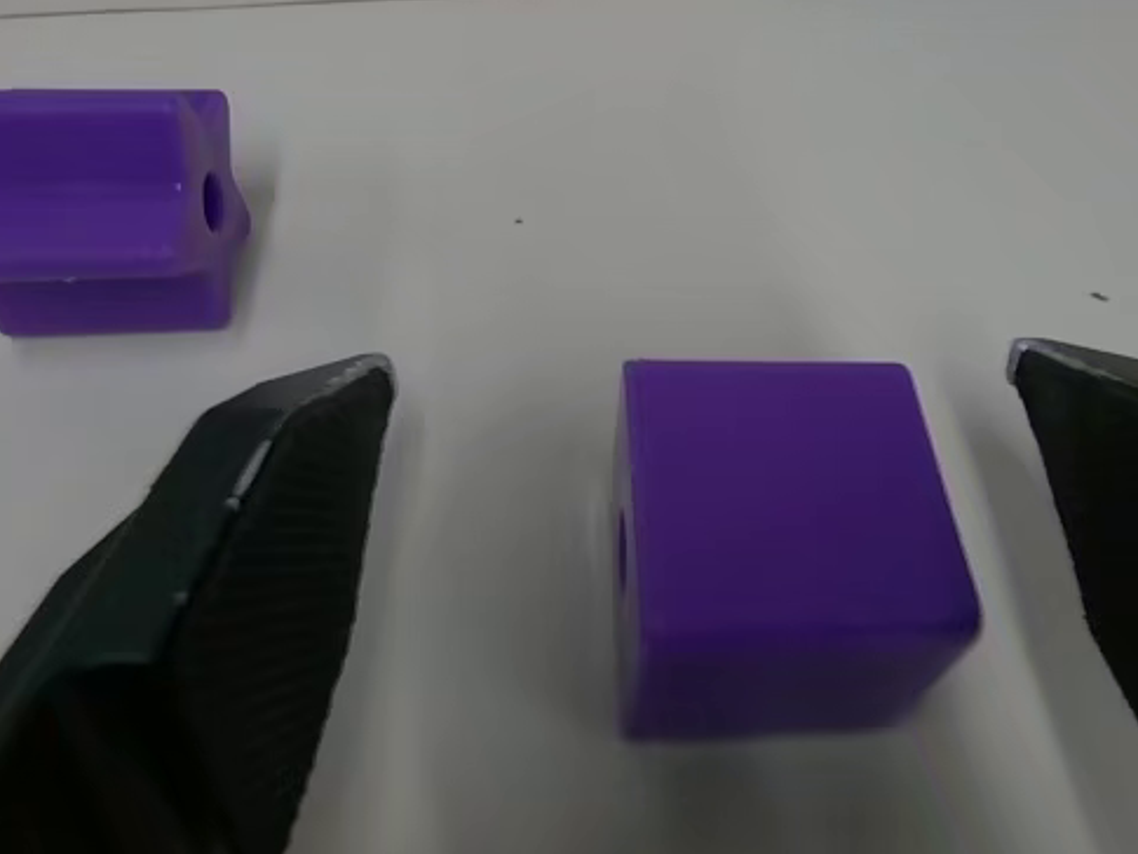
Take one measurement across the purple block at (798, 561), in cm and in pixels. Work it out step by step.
True span ≈ 3.8 cm
Opposite edges: (798, 362), (798, 733)
Span in pixels = 733 − 362 = 371 px
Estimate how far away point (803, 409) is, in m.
0.094
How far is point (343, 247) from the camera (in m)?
0.140
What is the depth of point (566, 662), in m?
0.102
